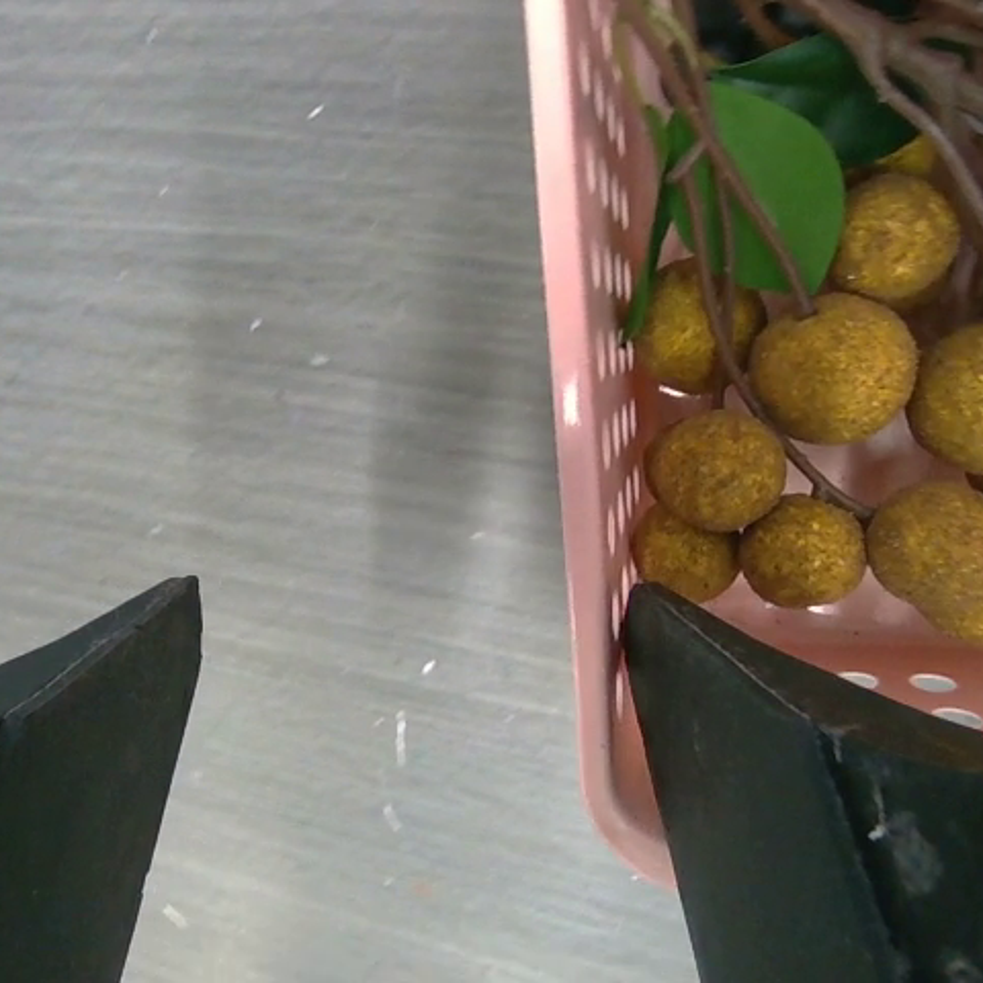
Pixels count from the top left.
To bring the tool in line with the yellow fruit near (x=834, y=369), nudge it right.
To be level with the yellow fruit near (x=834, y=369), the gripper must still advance 3 centimeters.
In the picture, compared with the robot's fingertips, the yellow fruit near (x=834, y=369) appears higher.
